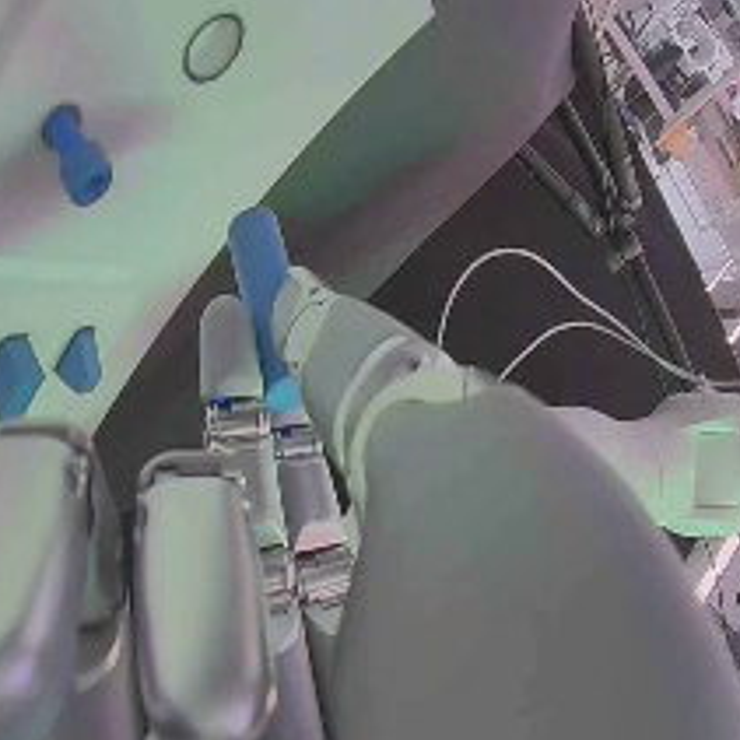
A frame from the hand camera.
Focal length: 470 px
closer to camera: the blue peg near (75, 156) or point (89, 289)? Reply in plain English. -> The blue peg near (75, 156) and point (89, 289) differ in depth, and the closer of them is the blue peg near (75, 156).
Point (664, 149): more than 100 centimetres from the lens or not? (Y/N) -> Y
